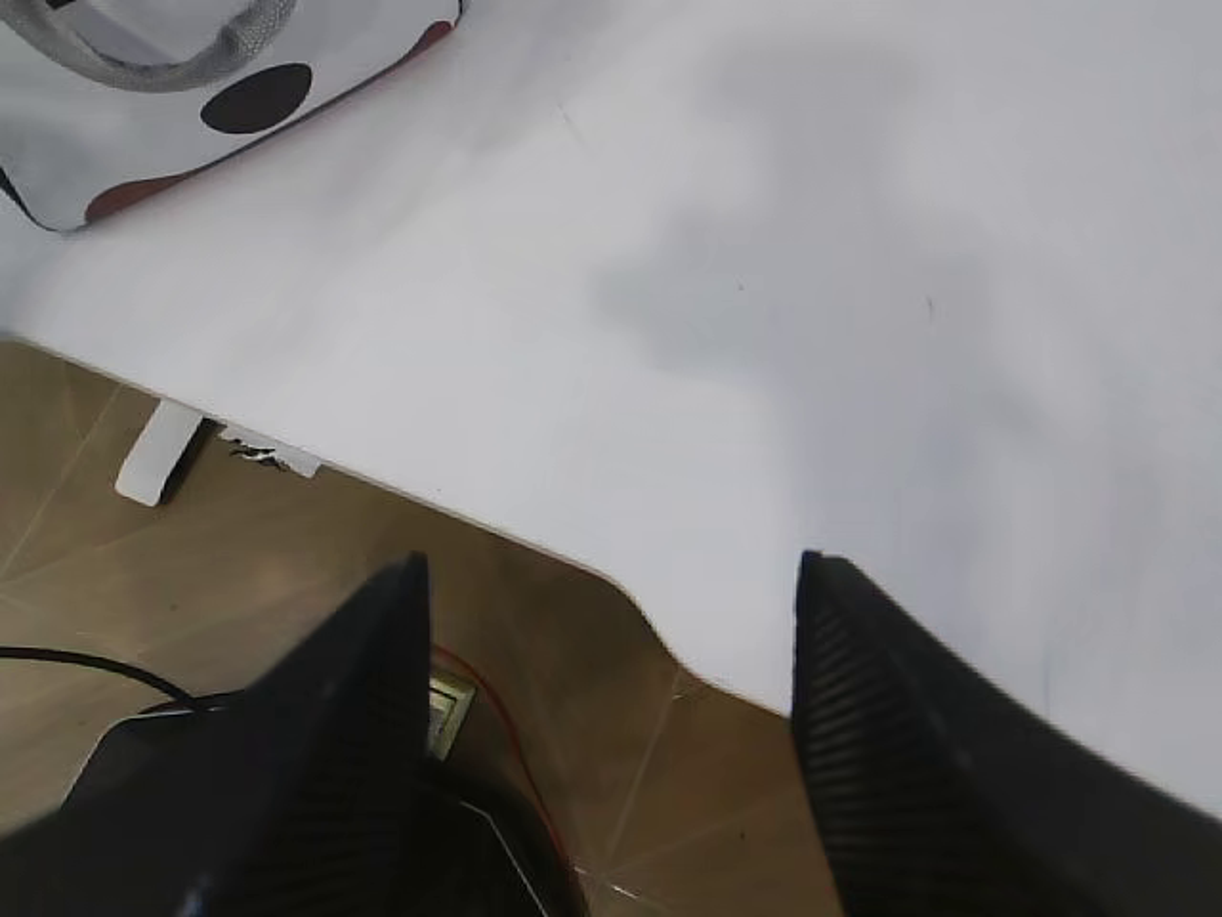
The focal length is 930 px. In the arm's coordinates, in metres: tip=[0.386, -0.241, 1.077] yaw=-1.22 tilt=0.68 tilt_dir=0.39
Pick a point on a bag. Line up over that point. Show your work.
Bag: pixel (117, 109)
Spot straight below the gripper: (618, 656)
Gap right in the picture ≈ -0.210 m
Gap up in the picture ≈ 0.229 m
Picture right, in the arm's axes = (cos(yaw), sin(yaw)) = (cos(-1.22), sin(-1.22)) = (0.344, -0.939)
Picture up, in the arm's axes = (-sin(yaw), cos(yaw)) = (0.939, 0.344)
Move = gap right · picture right + gap up · picture up = -0.210 · (0.344, -0.939) + 0.229 · (0.939, 0.344) = (0.143, 0.276) m
Goal = tip + move = (0.386, -0.241) + (0.143, 0.276) = (0.529, 0.035) m
Length of the move = √(0.143² + 0.276²) = 0.311 m
Lined up before moving (within 0.02 m)? 0.311 ≥ 0.02, so no
